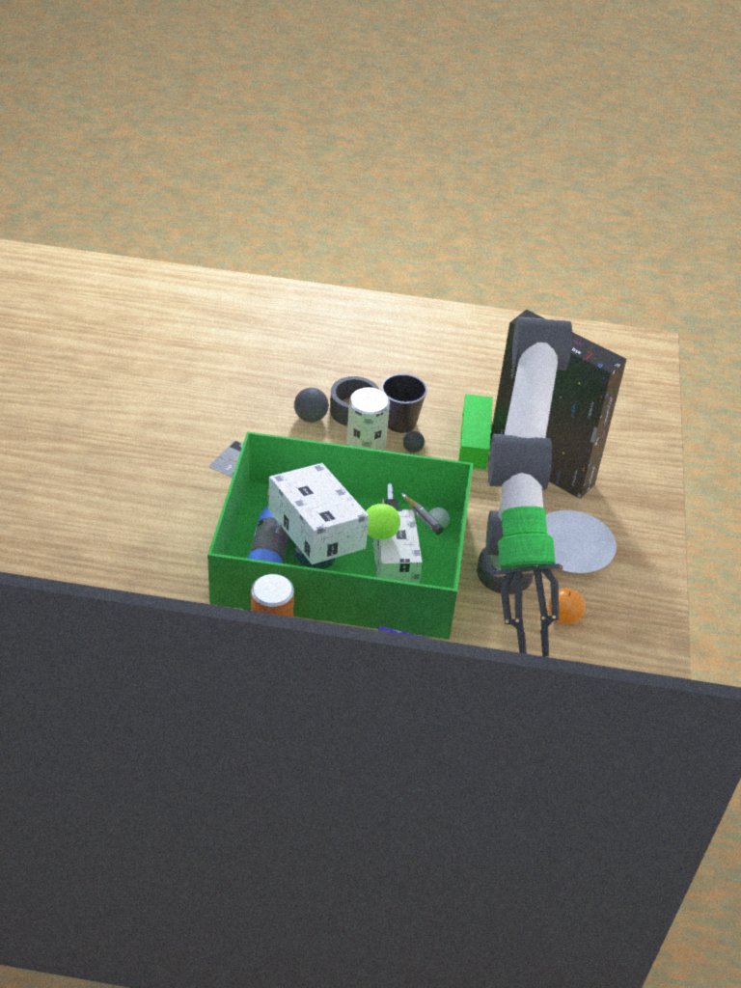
Input: Tell me the distance from the viewpoint to the plate at pixel (580, 541). No need to be exact.
Output: approximately 7 feet
Input: Tell me the distance from the viewpoint to point (583, 528). No need to be exact.
Output: approximately 7 feet
Input: Tell me the distance from the viewpoint to point (561, 125). No need to be exact.
Output: approximately 16 feet
Input: Tell me the distance from the viewpoint to the ball at pixel (413, 441). No need to be exact.
Output: approximately 8 feet
Input: Tell me the distance from the viewpoint to the marker at pixel (425, 515). No need to be exact.
Output: approximately 7 feet
Input: Tell me the distance from the viewpoint to the cup at pixel (403, 400). No need to be exact.
Output: approximately 8 feet
Input: Of point (303, 584) and point (350, 429), which is a longer way from the camera?
Output: point (350, 429)
Input: Given point (604, 410) and point (212, 362), return the one farther from the camera.
Output: point (212, 362)
